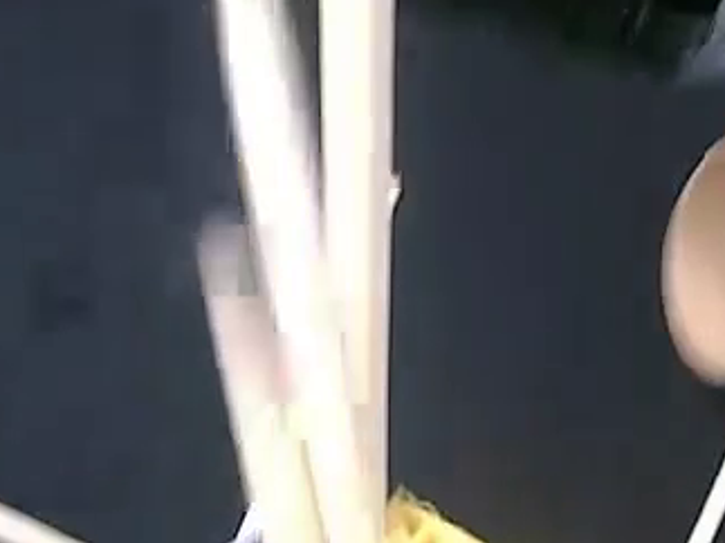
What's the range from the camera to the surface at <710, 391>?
Approx. 0.339 meters.
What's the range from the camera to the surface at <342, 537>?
Approx. 0.110 meters.
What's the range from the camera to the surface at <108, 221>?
Approx. 0.362 meters.
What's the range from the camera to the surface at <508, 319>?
Approx. 0.348 meters.
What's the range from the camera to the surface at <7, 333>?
Approx. 0.340 meters.
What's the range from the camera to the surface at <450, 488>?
Approx. 0.319 meters.
